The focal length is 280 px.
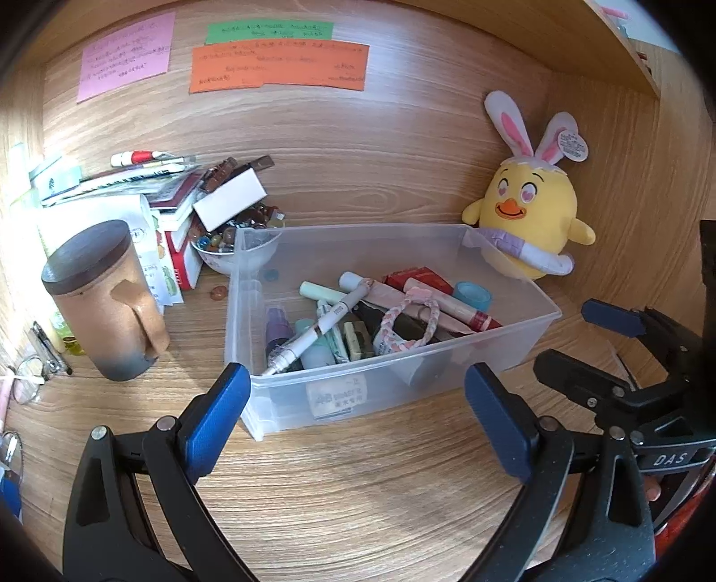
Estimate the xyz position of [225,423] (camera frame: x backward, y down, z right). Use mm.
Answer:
(-81, 47, -47)

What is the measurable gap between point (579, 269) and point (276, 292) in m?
0.43

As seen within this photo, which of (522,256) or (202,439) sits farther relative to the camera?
(522,256)

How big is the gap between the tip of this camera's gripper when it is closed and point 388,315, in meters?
0.08

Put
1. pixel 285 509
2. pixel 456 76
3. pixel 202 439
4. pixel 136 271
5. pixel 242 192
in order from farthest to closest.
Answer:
1. pixel 456 76
2. pixel 242 192
3. pixel 136 271
4. pixel 285 509
5. pixel 202 439

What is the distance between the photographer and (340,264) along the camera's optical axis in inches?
11.24

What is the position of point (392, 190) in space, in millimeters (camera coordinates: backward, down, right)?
(-367, -140, 48)

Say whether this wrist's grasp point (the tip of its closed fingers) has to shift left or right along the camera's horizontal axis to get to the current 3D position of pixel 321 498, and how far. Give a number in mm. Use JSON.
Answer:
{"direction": "left", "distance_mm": 23}

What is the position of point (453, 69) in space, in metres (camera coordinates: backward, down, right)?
(-0.267, -0.299, 0.130)

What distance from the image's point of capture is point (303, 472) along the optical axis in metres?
0.15

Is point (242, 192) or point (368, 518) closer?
point (368, 518)

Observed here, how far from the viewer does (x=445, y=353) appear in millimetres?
156

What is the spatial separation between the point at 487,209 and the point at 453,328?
237 millimetres

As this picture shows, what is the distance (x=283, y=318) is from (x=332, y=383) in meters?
0.11

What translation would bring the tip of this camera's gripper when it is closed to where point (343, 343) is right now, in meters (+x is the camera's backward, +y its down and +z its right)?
(-0.085, 0.007, -0.011)

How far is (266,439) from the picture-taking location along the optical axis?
0.538ft

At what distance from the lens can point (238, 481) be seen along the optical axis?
13.5 centimetres

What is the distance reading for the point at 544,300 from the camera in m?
0.21

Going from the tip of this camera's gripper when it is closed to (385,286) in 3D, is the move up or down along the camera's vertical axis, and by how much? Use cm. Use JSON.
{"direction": "up", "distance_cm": 3.8}

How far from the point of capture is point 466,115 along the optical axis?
0.32 meters

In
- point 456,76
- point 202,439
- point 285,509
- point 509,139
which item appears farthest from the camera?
point 509,139

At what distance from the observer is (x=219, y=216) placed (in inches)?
9.69

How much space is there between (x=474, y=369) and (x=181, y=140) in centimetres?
36.2

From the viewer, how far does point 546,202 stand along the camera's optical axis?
0.28m

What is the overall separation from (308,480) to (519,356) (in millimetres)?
209

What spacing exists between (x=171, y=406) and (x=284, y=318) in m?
0.13

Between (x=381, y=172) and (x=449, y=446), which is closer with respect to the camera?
(x=449, y=446)
